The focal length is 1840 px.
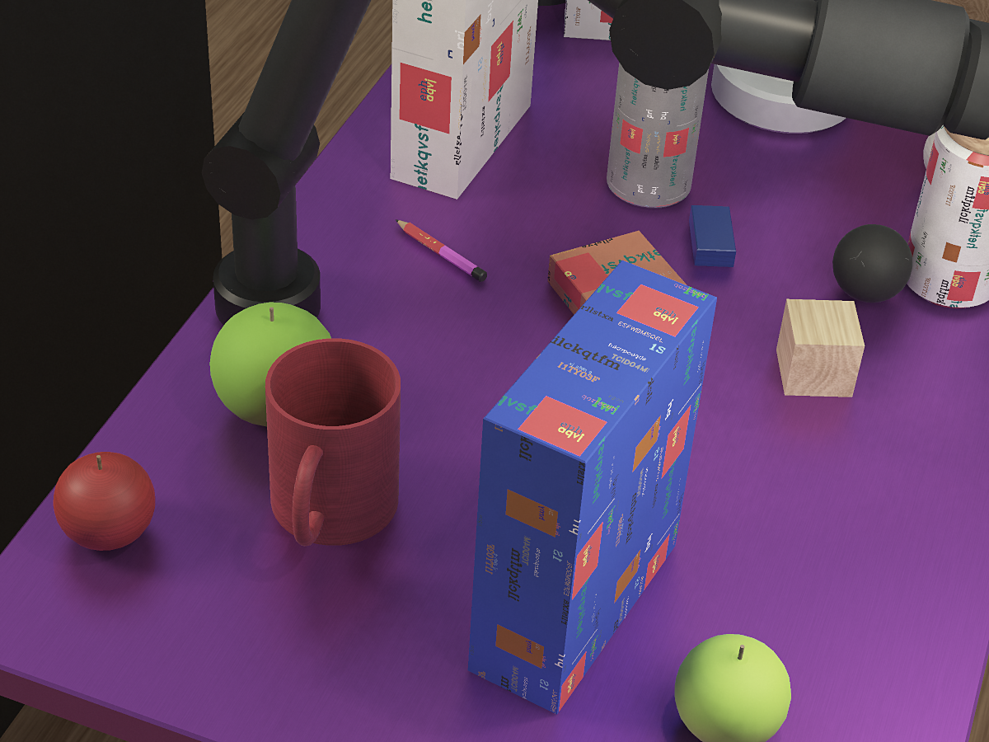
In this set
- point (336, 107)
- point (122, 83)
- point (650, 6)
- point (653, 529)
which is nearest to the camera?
point (650, 6)

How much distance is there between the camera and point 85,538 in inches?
43.27

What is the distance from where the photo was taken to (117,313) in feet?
6.236

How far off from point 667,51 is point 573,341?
160 millimetres

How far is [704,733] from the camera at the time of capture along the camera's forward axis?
101.4cm

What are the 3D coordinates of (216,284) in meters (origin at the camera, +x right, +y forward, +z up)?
(-0.192, 1.270, 0.059)

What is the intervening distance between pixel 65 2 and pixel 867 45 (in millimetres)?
911

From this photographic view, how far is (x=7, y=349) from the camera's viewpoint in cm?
170.2

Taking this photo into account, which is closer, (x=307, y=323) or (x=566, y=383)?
(x=566, y=383)

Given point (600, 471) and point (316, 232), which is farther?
point (316, 232)

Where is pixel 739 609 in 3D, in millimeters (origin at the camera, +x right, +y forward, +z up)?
(149, 1117, -145)

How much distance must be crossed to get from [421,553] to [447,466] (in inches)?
3.08

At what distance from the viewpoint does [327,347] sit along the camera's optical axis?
113.3cm

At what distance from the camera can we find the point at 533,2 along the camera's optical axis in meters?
1.432

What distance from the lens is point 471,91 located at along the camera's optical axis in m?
1.361

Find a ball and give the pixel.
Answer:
(872, 263)

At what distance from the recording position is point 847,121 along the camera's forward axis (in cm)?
151.3

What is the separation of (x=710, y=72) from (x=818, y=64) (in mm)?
624
